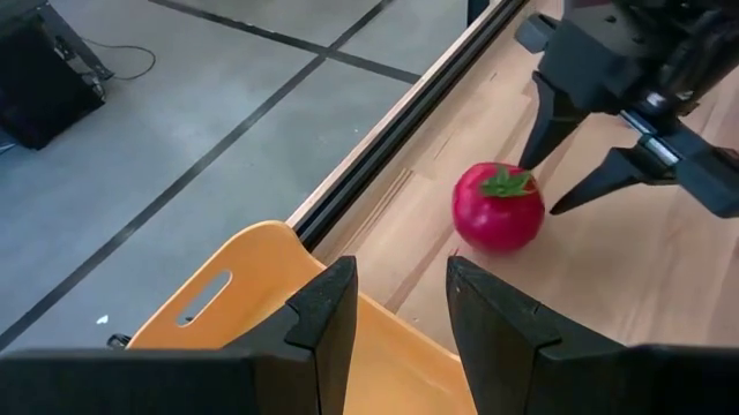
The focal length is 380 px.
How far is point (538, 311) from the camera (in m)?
0.07
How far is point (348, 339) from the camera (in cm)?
8.6
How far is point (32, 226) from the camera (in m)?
1.76
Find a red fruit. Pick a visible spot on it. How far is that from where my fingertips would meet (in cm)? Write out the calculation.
Where the fingertips would meet: at (406, 276), depth: about 11.0 cm
Red fruit: at (497, 200), depth: about 25.9 cm
Forward = object depth - fingertip depth = 25.9 - 11.0 = 14.9 cm
Right of the fingertips: about 7.7 cm
Down from the fingertips: about -2.7 cm
Straight-line distance = sqrt(forward^2 + right^2 + down^2) = sqrt(14.9^2 + 7.7^2 + (-2.7)^2) = 17.0 cm
